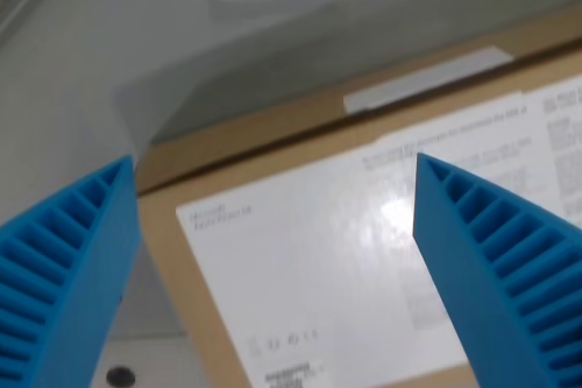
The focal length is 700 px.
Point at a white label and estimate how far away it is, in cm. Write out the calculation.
Pixel: (484, 60)
Endpoints: (344, 107), (507, 52)
Apparent size = √((507 − 344)² + (107 − 52)²) = 172 px
True size ≈ 7.4 cm
Distance = focal length × true size / apparent size = 700 × 7.4 / 172 = 30.1 cm
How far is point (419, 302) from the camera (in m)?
0.34
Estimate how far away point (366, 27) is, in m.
0.35
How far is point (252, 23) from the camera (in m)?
0.35
